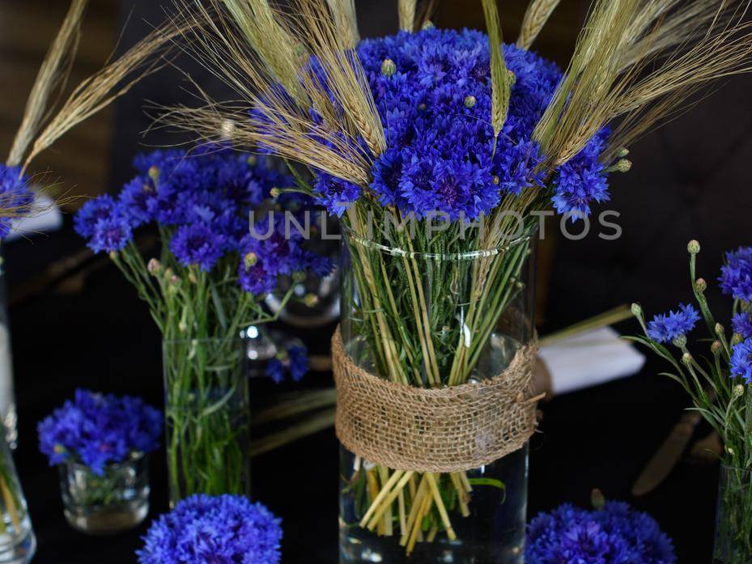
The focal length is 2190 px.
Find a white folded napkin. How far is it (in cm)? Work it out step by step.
Position in the image: (589, 360)
Edge pixels: (542, 365), (643, 356)
Span in pixels = sqrt((643 - 542)^2 + (365 - 356)^2) = 101 px
True span ≈ 7.0 cm
Distance from the camera = focal length * true span / span in pixels = 2190 * 7.0 / 101 = 151.8 cm
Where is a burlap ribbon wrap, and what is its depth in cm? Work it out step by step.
Position in the image: (435, 415)
Edge pixels: (337, 415), (536, 415)
Span in pixels = 536 - 337 = 199 px
True span ≈ 10.6 cm
Distance from the camera = focal length * true span / span in pixels = 2190 * 10.6 / 199 = 116.7 cm
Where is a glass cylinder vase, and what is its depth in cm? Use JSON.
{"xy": [425, 499], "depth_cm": 118.0}
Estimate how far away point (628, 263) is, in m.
1.822
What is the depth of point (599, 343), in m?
1.537
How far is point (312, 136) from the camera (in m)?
1.102
